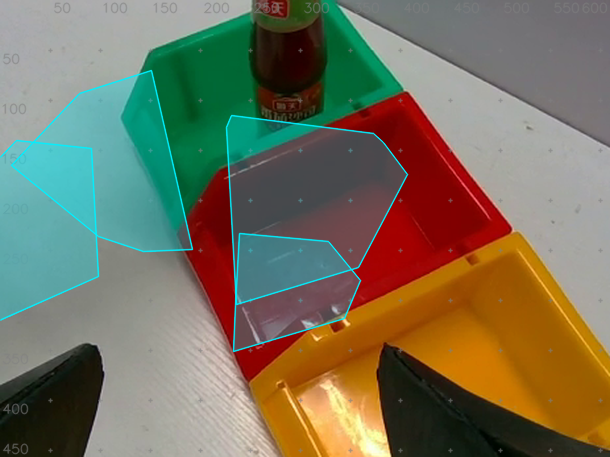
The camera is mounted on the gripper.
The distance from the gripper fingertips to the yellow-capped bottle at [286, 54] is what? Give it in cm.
Around 23.7 cm to the yellow-capped bottle at [286, 54].
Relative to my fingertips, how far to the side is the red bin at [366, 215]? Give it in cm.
8.5 cm right.
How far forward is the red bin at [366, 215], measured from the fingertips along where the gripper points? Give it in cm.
That'd be 21.9 cm.
